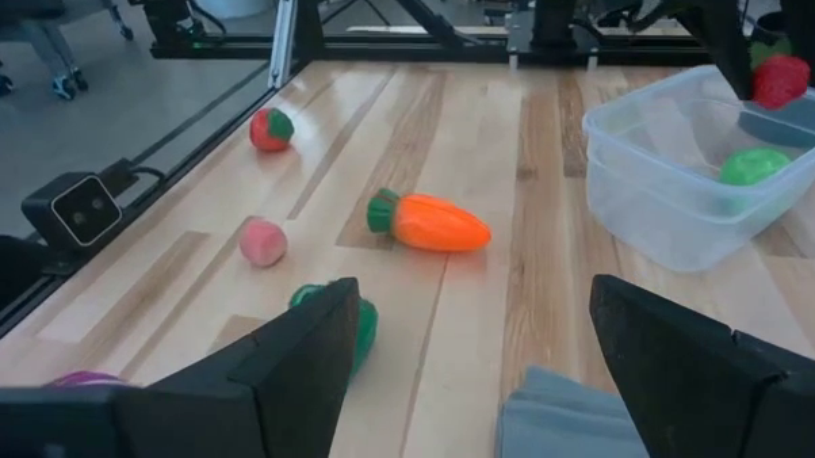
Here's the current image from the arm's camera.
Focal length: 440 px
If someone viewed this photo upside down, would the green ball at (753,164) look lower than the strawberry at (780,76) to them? No
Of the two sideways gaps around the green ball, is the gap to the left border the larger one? Yes
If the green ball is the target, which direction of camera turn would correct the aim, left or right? Right
